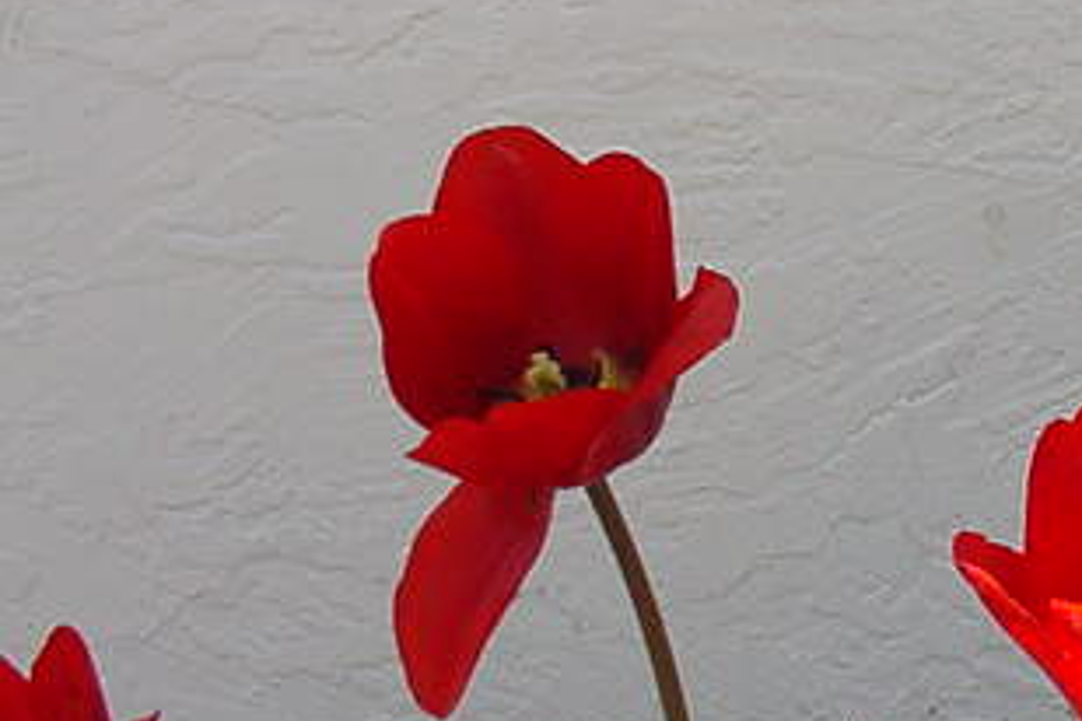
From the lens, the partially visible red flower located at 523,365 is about 93.5 cm away.
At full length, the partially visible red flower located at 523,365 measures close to 12.8 cm.
